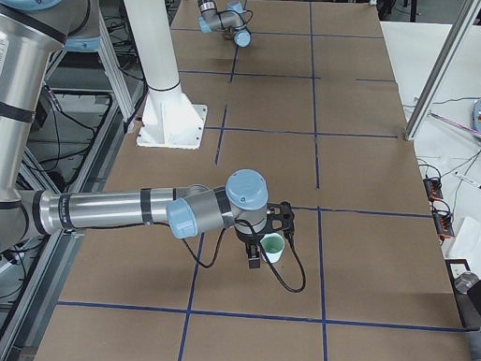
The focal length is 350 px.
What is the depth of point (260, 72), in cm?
172.7
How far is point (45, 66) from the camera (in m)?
0.570
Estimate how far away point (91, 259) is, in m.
1.120
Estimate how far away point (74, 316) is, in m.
1.012
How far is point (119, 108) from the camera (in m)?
1.397
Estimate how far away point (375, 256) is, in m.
1.132
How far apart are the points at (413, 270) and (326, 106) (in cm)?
84.6
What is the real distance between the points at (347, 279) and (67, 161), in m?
2.092
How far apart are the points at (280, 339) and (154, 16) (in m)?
1.043
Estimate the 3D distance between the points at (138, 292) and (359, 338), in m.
0.667
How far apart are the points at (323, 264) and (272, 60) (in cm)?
117.4
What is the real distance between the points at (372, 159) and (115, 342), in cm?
112.6
